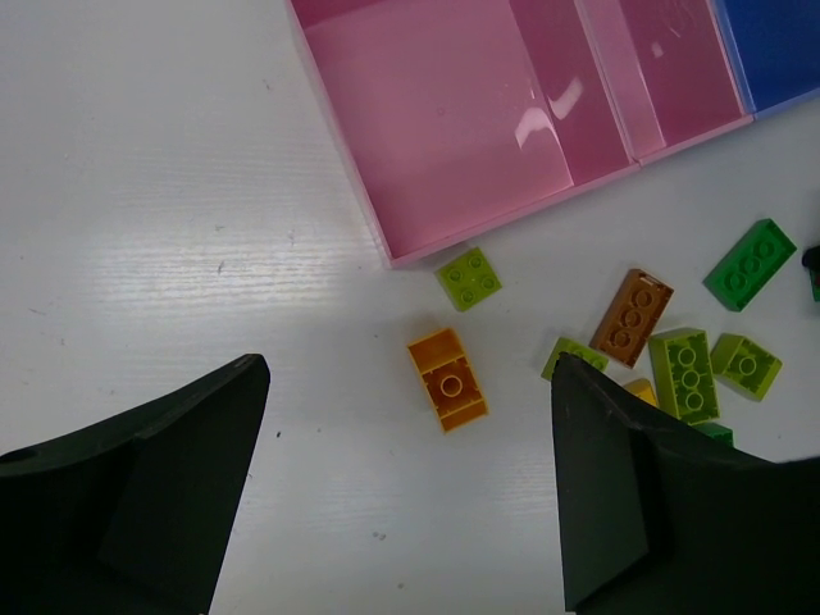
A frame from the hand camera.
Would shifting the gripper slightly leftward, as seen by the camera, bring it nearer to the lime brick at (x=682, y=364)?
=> no
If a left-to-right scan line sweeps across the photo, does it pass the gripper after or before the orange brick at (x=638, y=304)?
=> before
